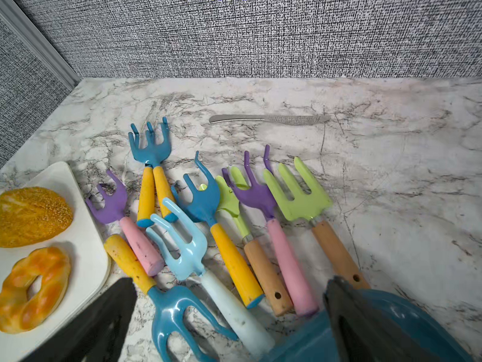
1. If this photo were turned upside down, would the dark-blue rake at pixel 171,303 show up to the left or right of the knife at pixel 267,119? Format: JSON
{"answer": "right"}
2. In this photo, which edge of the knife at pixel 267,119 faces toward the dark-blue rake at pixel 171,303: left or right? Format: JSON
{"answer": "left"}
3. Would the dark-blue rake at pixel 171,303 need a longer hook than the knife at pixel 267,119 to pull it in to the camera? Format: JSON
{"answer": "no"}
